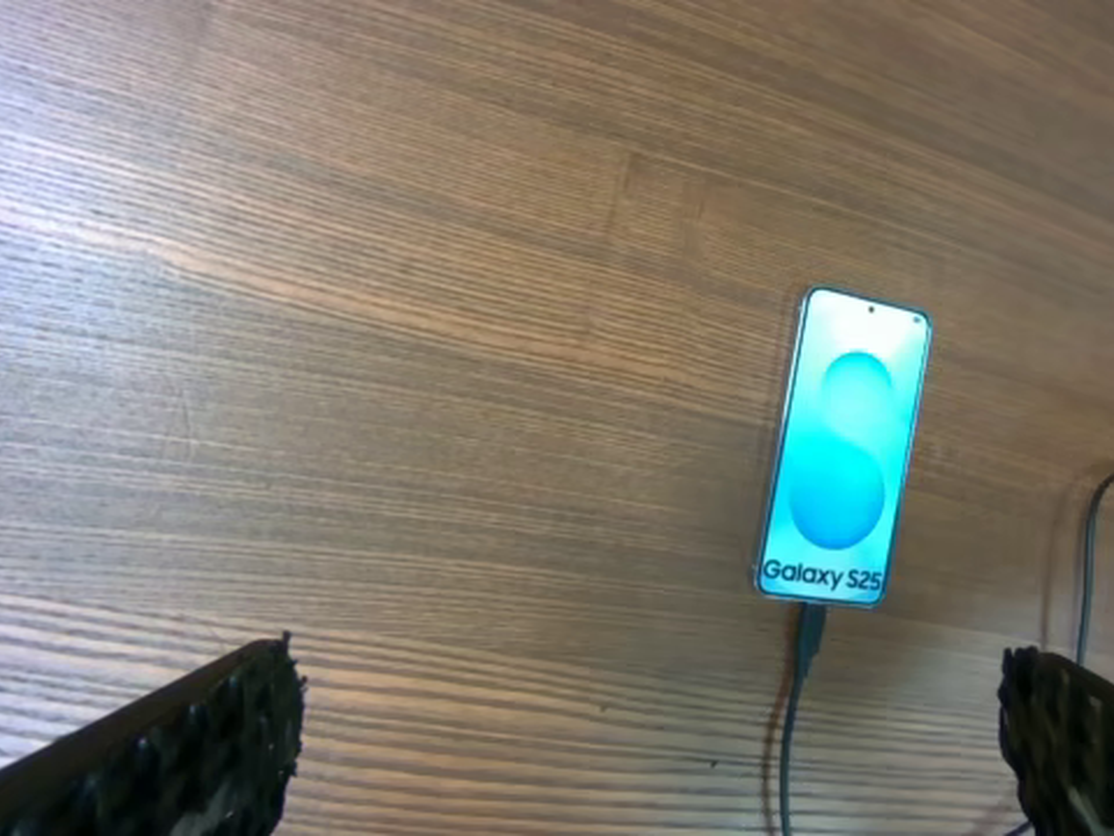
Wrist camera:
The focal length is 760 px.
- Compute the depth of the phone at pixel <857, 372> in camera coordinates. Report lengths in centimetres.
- 35.9 cm
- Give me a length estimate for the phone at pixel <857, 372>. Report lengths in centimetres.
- 14.4 cm
